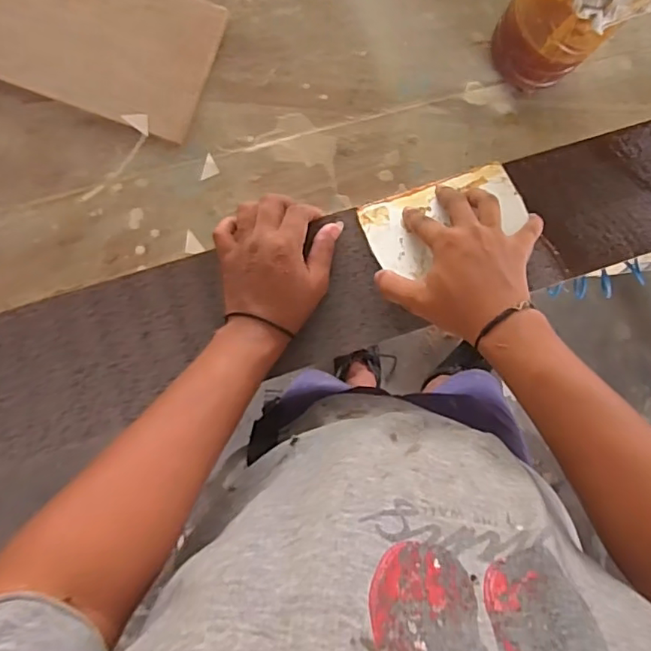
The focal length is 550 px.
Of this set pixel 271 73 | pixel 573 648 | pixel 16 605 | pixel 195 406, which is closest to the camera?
pixel 573 648

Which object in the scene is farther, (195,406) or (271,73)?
(271,73)

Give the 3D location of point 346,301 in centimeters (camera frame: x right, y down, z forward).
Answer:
(2.3, -2.7, 52.1)

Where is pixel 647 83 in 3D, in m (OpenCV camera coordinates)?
(0.342, -0.258, 0.508)

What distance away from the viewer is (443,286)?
42.0cm

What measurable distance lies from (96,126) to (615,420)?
504 millimetres

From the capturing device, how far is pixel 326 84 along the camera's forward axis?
0.52 meters

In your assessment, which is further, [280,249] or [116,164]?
[116,164]

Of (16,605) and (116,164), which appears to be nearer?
(16,605)

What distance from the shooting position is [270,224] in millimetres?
482

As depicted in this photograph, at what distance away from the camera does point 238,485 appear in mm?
478

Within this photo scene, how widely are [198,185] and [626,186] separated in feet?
1.37

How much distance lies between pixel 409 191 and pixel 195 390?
0.26 meters

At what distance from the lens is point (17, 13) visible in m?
0.49

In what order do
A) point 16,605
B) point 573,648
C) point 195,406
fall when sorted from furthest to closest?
1. point 195,406
2. point 16,605
3. point 573,648

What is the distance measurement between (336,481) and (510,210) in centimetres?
29.0

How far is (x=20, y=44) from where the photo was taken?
1.613ft

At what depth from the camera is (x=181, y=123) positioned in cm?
51.7

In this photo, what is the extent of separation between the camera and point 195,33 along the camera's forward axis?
1.658ft

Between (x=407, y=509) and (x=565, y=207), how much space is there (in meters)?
0.34

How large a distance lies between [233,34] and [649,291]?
1249 mm

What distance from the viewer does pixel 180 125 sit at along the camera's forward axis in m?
0.52

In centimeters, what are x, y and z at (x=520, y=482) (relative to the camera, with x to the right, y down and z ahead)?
(13.0, 10.1, 36.1)
